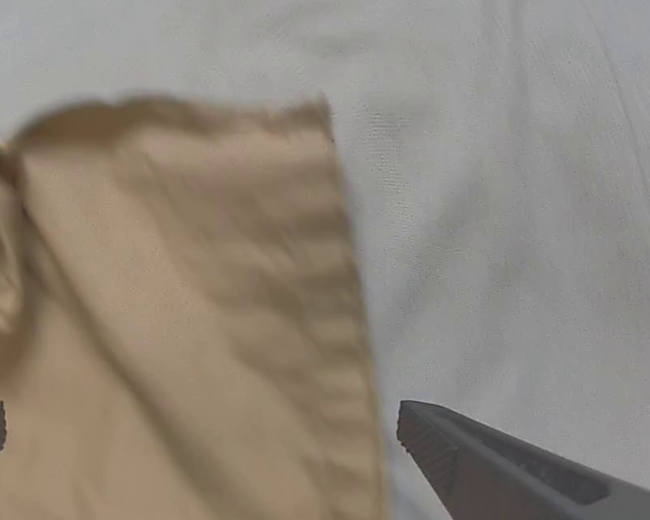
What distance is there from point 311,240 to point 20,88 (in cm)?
26.5

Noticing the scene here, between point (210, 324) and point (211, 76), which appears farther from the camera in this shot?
point (211, 76)

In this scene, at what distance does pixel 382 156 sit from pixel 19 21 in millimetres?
349

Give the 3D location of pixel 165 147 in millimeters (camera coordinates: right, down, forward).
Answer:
(-85, -61, 212)

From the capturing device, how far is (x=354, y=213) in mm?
194

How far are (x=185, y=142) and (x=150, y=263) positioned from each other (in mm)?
70

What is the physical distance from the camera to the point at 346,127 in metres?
0.206

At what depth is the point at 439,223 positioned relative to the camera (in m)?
0.188

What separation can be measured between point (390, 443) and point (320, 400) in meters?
0.033

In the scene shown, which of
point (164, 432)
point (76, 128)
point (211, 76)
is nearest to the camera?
point (164, 432)

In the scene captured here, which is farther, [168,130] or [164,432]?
[168,130]

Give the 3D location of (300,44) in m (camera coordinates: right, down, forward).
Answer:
(-0.010, -0.123, 0.225)

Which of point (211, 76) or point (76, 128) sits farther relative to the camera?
point (211, 76)

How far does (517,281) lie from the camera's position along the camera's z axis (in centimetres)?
17.9

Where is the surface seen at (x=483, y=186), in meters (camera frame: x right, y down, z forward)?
(0.072, -0.031, 0.190)

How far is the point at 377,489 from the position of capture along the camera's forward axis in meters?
0.159

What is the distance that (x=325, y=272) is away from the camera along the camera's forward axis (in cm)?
18.1

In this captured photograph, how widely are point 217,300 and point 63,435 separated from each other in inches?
4.19

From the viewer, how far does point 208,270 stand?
193 millimetres

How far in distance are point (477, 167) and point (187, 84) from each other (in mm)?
168

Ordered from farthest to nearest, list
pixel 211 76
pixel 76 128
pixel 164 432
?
pixel 211 76 → pixel 76 128 → pixel 164 432

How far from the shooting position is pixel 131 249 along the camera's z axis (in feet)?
0.631

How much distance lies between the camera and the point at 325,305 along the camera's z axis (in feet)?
0.588
